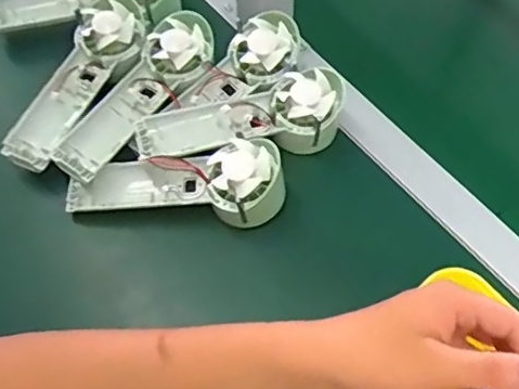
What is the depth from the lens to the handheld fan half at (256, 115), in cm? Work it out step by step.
Edge pixels: (135, 141), (344, 99)
Physical span across the view: about 18.2 cm
Apparent span = sqrt((344 - 135)^2 + (141 - 99)^2) = 213 px
Focal length: about 610 px
Depth = focal length * physical span / apparent span = 610 * 18.2 / 213 = 52.1 cm
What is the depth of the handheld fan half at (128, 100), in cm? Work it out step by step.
Edge pixels: (207, 22), (60, 169)
Physical span across the view: about 18.0 cm
Apparent span = sqrt((207 - 60)^2 + (169 - 22)^2) = 208 px
Depth = focal length * physical span / apparent span = 610 * 18.0 / 208 = 52.8 cm
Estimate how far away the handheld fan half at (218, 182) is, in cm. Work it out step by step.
Edge pixels: (68, 185), (286, 185)
Physical span across the view: about 18.1 cm
Apparent span = 286 - 68 = 218 px
Depth = focal length * physical span / apparent span = 610 * 18.1 / 218 = 50.6 cm
